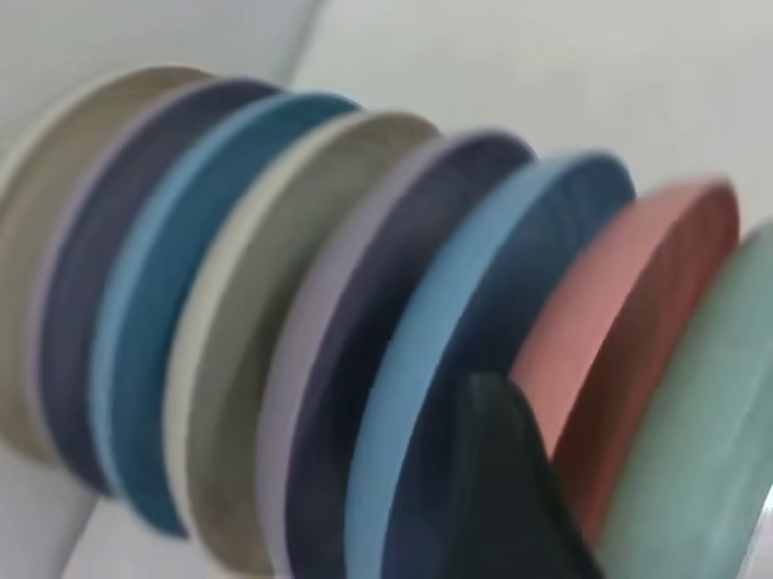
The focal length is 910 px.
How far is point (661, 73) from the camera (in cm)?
46.2
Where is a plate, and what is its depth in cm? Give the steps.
Pixel: (260, 254)
Edge pixels: (193, 533), (349, 115)
Size in pixels = sqrt((349 - 193)^2 + (533 - 115)^2) = 446 px
True size: about 16.2 cm
Depth = focal length * true size / size in pixels = 910 * 16.2 / 446 = 33.1 cm
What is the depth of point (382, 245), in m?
0.304
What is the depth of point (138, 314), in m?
0.319
